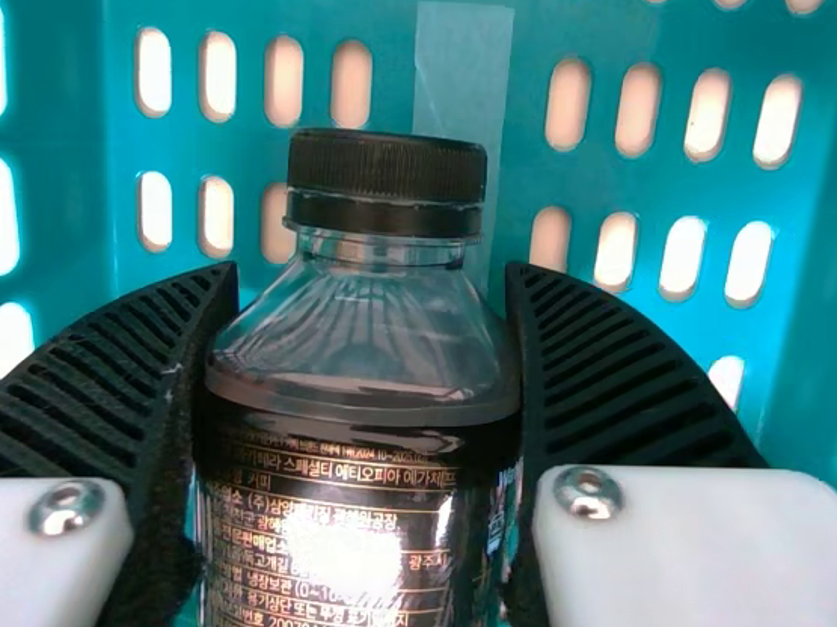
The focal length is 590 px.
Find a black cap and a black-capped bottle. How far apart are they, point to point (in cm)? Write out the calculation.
Black cap: at (376, 183), depth: about 10.4 cm
Black-capped bottle: at (356, 422), depth: about 8.9 cm
Offset across the image: about 3.9 cm
Depth offset = 10.4 - 8.9 = 1.5 cm
Straight-line distance = sqrt(offset across the image^2 + depth offset^2) = sqrt(3.9^2 + 1.5^2) = 4.2 cm
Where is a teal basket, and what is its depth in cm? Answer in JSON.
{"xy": [674, 100], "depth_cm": 15.3}
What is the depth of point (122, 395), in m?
0.090
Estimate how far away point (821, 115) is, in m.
0.152
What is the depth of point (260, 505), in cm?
9.2
